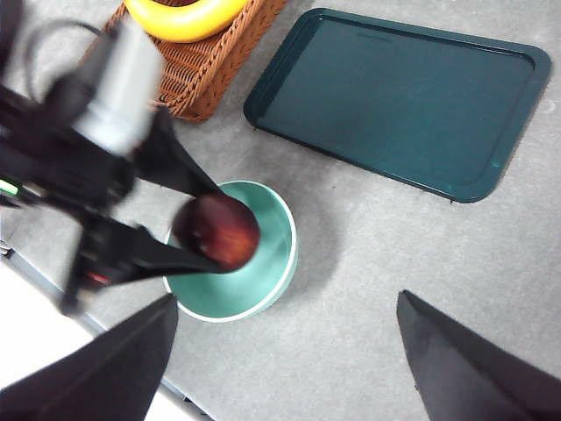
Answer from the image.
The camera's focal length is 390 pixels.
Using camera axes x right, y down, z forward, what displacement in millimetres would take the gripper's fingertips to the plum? [-49, -15, 148]
